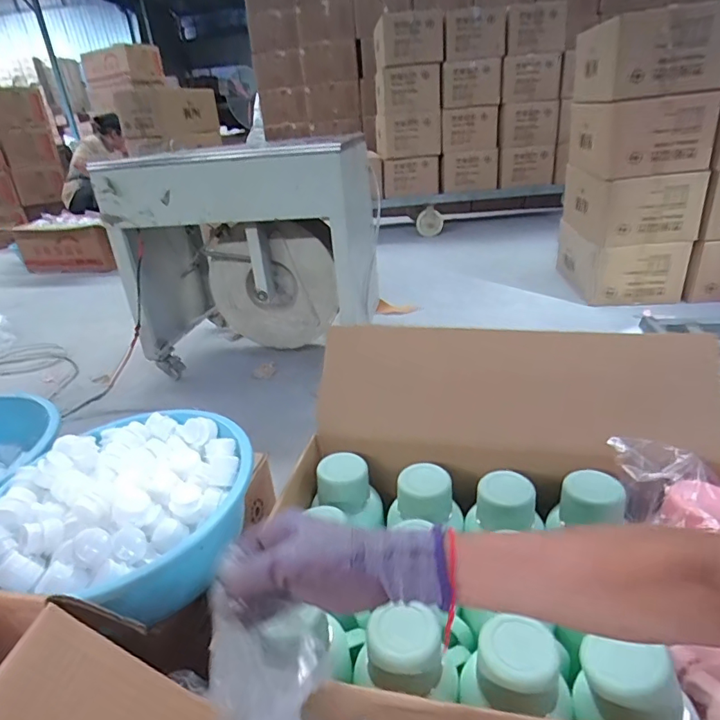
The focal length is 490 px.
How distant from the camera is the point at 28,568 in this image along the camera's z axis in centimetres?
56.2

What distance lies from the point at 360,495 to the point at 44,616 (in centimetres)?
48.6

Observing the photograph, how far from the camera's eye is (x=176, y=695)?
1.301 ft

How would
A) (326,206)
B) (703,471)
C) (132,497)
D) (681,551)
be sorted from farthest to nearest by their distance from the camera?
(326,206)
(703,471)
(132,497)
(681,551)

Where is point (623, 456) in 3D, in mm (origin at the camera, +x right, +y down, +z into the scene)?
(402, 147, 747)

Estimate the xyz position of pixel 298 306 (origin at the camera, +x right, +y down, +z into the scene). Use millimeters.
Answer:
(-215, -186, 1711)

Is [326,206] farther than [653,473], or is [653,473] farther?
[326,206]

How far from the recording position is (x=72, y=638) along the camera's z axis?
0.36 metres

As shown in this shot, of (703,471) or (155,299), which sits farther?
(155,299)

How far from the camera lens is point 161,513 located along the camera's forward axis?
0.65m

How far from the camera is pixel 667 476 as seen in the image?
690 mm

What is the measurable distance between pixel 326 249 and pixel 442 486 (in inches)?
41.08

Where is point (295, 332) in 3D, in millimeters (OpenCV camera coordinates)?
(-232, -100, 1754)

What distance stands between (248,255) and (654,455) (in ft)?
4.29

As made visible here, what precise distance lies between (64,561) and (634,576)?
57.6cm

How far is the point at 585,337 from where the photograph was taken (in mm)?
834

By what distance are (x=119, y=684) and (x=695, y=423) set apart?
882mm

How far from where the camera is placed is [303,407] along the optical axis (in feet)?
5.42

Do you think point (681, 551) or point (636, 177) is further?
point (636, 177)

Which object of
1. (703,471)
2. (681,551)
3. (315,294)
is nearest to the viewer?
(681,551)

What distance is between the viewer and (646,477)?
2.312 ft

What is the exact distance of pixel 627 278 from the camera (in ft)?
6.59

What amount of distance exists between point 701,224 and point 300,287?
1.53 meters
